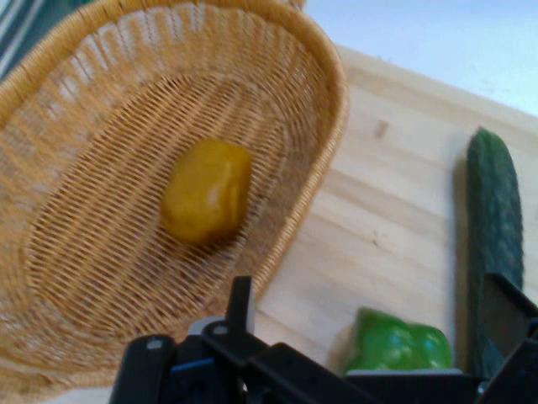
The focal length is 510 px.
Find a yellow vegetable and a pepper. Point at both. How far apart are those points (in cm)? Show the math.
Yellow vegetable: at (207, 193), depth ≈ 36.6 cm
Pepper: at (395, 345), depth ≈ 31.6 cm
Difference across the image ≈ 15.5 cm
Depth difference = 36.6 - 31.6 = 5.0 cm
Distance = √(difference across the image² + depth difference²) = √(15.5² + 5.0²) = 16.3 cm
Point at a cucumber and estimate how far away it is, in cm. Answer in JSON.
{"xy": [493, 245], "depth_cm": 36.4}
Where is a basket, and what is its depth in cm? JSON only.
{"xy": [324, 160], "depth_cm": 35.5}
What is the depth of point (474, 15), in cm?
54.8
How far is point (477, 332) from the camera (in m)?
0.342
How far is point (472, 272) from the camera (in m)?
0.369
